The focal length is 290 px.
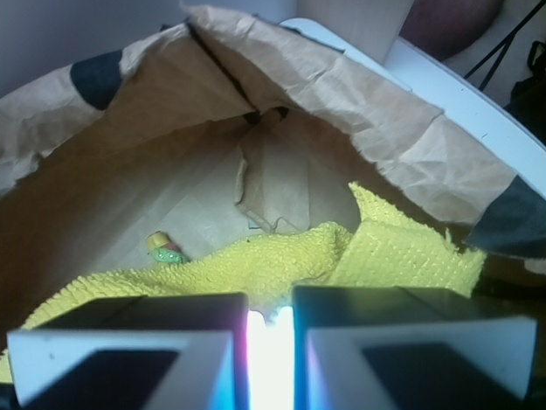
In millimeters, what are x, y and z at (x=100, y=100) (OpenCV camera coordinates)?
(-53, -32, 84)

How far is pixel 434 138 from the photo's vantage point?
0.080 metres

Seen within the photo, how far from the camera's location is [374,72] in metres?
0.081

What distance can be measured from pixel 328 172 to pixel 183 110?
9.6 centimetres

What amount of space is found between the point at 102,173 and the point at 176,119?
6.6 cm

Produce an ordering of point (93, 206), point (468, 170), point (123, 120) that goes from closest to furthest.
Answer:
point (468, 170) < point (123, 120) < point (93, 206)

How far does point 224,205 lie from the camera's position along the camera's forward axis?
17.5 cm

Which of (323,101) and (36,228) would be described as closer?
(323,101)

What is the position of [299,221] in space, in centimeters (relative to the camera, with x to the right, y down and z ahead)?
(1.5, 1.0, 17.1)

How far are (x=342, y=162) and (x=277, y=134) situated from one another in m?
0.045

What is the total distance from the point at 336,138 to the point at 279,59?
104mm

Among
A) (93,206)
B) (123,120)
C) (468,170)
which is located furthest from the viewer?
(93,206)

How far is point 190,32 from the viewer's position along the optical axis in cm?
7.4

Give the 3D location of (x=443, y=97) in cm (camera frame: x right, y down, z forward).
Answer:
(11.5, -7.3, 19.3)

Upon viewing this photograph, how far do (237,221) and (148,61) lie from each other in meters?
0.107

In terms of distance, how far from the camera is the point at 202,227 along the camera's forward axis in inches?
6.78

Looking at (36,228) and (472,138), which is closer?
(472,138)

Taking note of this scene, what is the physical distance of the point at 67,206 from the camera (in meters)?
0.151

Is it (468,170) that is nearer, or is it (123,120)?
(468,170)

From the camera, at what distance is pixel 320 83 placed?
79mm

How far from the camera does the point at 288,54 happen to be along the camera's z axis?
0.076 m

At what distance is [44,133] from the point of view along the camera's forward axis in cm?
9.4
